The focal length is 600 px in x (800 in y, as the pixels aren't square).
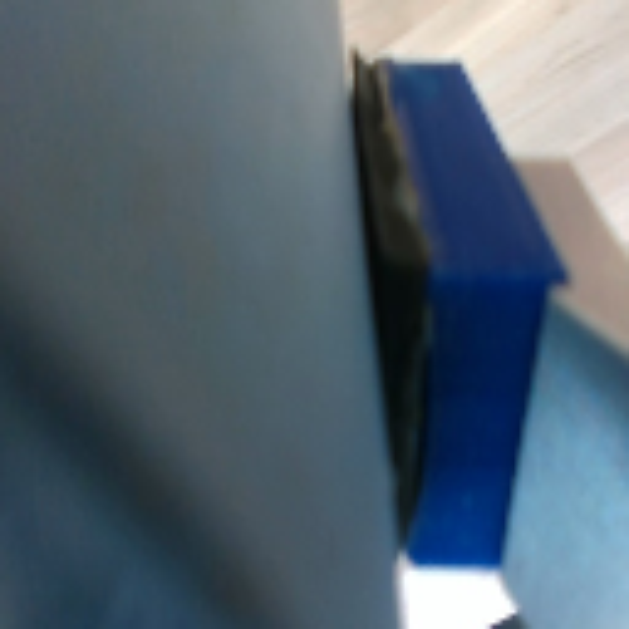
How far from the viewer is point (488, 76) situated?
34.1 cm

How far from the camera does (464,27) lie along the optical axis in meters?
0.326

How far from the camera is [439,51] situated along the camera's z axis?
0.330m

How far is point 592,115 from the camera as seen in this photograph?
0.363 meters

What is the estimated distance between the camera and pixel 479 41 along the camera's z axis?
1.086 feet

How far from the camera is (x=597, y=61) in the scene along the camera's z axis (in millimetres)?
347

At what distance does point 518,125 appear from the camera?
1.176ft

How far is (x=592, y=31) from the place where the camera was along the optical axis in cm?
33.8

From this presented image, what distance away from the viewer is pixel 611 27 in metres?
0.339
